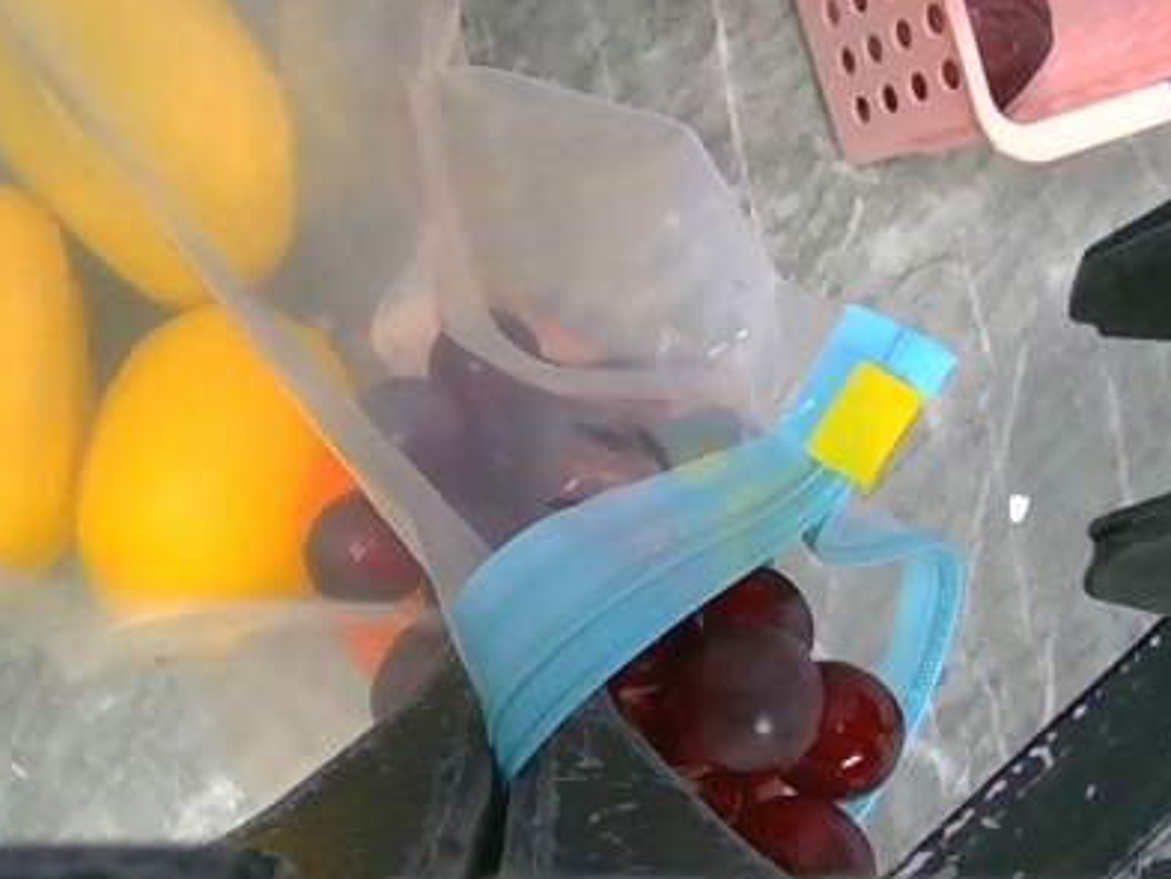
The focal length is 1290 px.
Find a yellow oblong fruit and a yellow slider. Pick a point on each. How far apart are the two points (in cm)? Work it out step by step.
Yellow oblong fruit: pixel (81, 25), depth ≈ 27.7 cm
Yellow slider: pixel (865, 421), depth ≈ 16.5 cm
Offset in the image plane ≈ 17.0 cm
Depth offset = 27.7 - 16.5 = 11.2 cm
Straight-line distance = √(offset in the image plane² + depth offset²) = √(17.0² + 11.2²) = 20.4 cm
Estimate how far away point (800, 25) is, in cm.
40.5
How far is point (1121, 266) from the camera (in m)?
0.165
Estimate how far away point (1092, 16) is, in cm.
44.1
